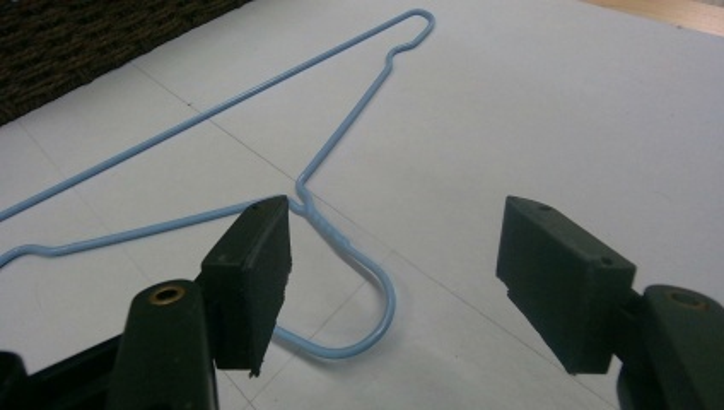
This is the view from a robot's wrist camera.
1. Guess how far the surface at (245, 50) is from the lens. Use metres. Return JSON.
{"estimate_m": 0.311}
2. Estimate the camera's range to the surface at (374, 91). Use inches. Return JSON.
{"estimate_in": 10.5}
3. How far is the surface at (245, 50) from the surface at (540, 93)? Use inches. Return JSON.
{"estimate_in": 9.2}
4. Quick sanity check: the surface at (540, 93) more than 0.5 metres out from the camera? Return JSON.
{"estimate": false}
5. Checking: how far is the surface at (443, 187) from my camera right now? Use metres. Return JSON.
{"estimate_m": 0.210}
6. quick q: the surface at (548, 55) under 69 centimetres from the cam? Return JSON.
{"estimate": true}
